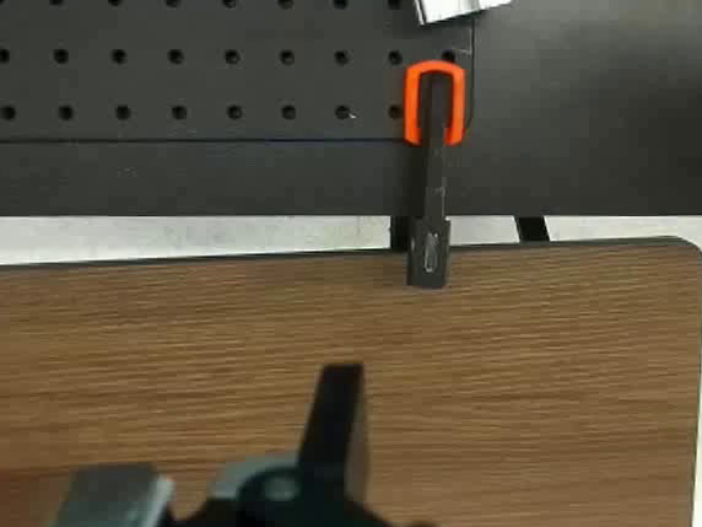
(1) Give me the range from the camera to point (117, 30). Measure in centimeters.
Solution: Point (117, 30) sits about 43.3 cm away.
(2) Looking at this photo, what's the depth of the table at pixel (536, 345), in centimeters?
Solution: Maybe 47.8 cm.
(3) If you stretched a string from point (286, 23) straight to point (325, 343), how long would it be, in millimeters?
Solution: Around 162 mm.
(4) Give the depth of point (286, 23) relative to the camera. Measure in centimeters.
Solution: Somewhere near 43.2 cm.
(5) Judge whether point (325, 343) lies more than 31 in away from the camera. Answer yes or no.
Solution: No
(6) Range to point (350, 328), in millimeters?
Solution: Estimated at 477 mm.
